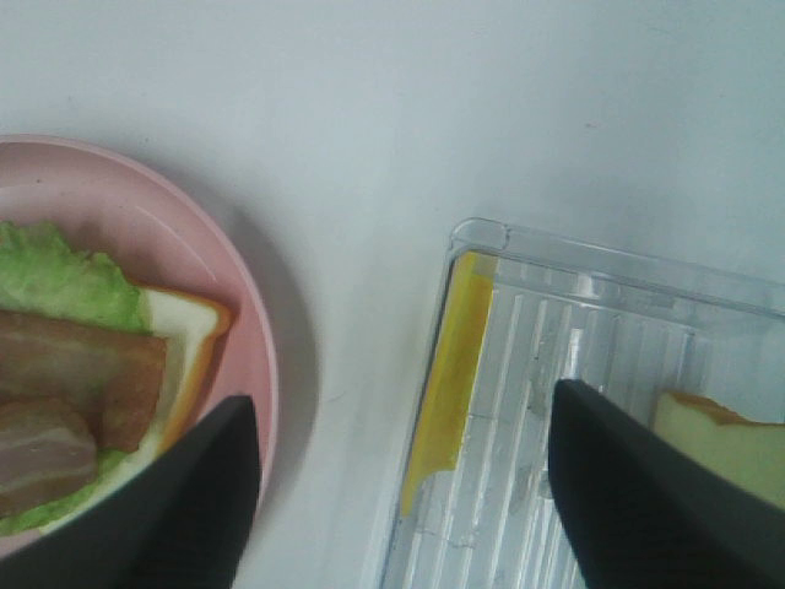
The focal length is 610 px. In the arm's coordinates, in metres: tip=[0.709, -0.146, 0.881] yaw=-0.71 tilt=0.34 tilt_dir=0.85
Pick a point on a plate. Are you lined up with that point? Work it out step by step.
Plate: at (115, 207)
Going straight down, the gripper lands at: (382, 335)
Offset right in the image ≈ -0.112 m
Offset up in the image ≈ 0.054 m
Image right, in the arm's axes = (cos(yaw), sin(yaw)) = (cos(-0.71), sin(-0.71)) = (0.758, -0.652)
Image up, in the arm's axes = (-sin(yaw), cos(yaw)) = (0.652, 0.758)
Move = offset right × image right + offset up × image up = -0.112 × (0.758, -0.652) + 0.054 × (0.652, 0.758) = (-0.050, 0.114) m
Goal = tip + move = (0.709, -0.146) + (-0.050, 0.114) = (0.659, -0.032) m
Distance to move = √((-0.050)² + 0.114²) = 0.124 m
Lined up (within 0.02 m)? 0.124 ≥ 0.02, so no
